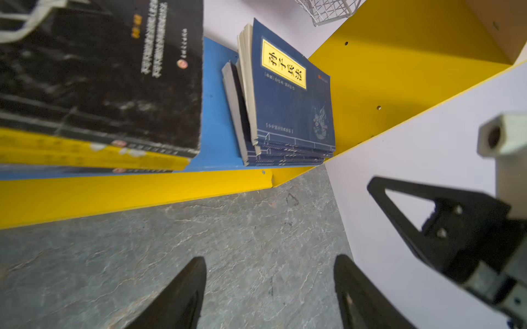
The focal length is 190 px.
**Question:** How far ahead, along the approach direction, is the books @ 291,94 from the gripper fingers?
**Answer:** 20.8 centimeters.

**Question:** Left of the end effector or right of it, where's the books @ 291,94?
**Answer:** Right, no doubt.

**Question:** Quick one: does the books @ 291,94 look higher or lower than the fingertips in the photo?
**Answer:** In the photo, the books @ 291,94 appears higher than the fingertips.

